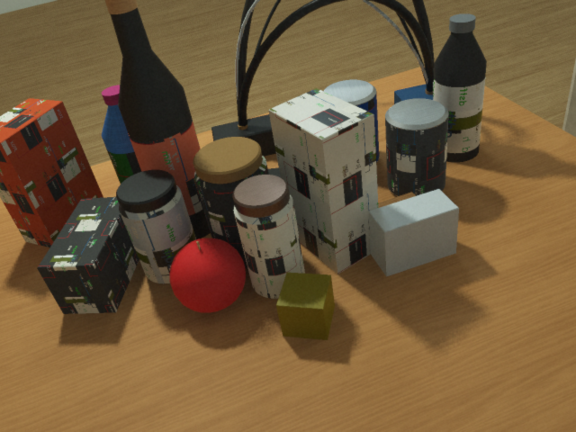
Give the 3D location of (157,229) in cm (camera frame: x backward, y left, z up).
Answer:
(-58.5, 14.0, -1.5)

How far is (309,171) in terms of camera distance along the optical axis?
1.832ft

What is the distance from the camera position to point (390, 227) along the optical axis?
1.858 feet

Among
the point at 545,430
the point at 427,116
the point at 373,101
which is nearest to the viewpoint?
the point at 545,430

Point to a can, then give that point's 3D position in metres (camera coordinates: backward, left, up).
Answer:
(416, 146), at (-0.646, -0.151, 0.082)

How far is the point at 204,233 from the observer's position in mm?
700

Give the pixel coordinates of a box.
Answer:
[36, 166]

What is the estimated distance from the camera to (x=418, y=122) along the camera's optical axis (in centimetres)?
63.6

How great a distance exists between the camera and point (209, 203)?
588 millimetres

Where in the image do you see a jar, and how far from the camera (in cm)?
(267,232), 53.4 cm

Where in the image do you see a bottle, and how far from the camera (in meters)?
(156, 111), 0.586 meters

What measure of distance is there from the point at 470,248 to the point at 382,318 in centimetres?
14.1

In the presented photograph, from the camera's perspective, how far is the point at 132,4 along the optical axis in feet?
1.790

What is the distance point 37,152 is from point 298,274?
1.208ft

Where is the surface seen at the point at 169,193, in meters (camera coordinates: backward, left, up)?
(-0.579, 0.126, 0.024)

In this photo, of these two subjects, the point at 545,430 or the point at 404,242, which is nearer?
the point at 545,430

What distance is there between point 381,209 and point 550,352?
0.211 m

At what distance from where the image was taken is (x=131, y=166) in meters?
0.699

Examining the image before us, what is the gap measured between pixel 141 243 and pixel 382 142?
1.318 ft

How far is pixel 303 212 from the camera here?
615 millimetres
